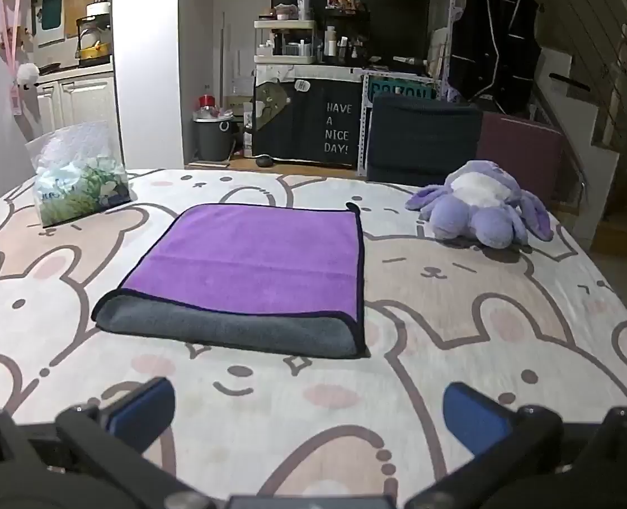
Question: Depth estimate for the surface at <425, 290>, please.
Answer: about 20.0 in

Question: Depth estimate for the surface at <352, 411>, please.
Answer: about 13.5 in

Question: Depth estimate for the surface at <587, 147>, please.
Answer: about 78.8 in

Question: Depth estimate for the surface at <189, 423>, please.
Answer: about 12.6 in

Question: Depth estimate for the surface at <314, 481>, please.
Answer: about 11.1 in

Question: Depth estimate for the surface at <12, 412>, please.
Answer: about 11.8 in

